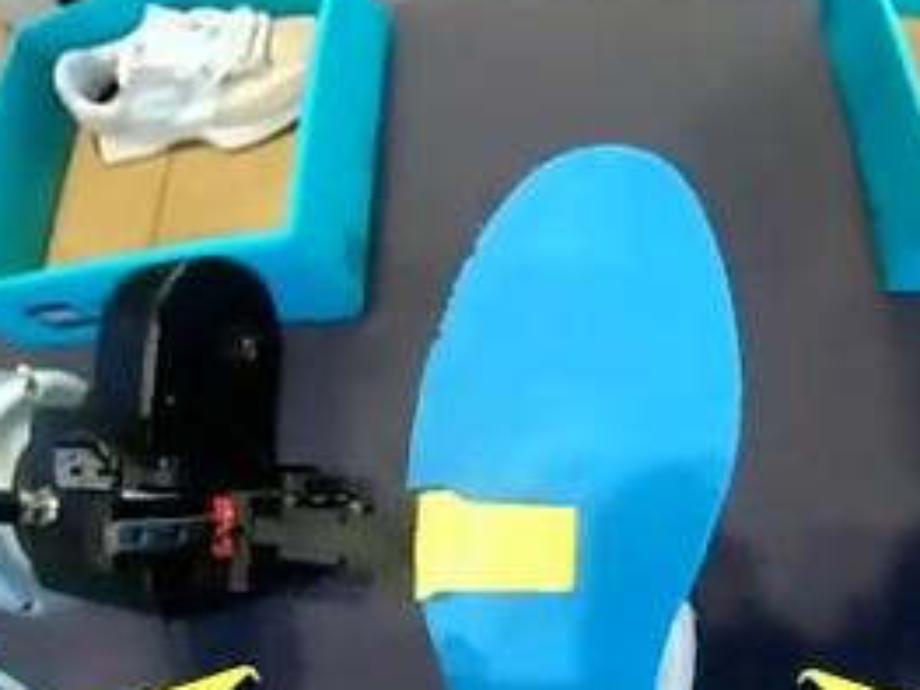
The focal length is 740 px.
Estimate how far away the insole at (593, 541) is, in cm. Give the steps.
Real size ≈ 7.4 cm
Edge pixels: (418, 509), (700, 562)
Apparent size = √((700 − 418)² + (562 − 509)²) = 287 px
Depth = focal length × real size ÷ apparent size = 740 × 7.4 ÷ 287 = 19.1 cm
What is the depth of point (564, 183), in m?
0.204
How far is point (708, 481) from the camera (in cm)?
18.7
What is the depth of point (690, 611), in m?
0.484
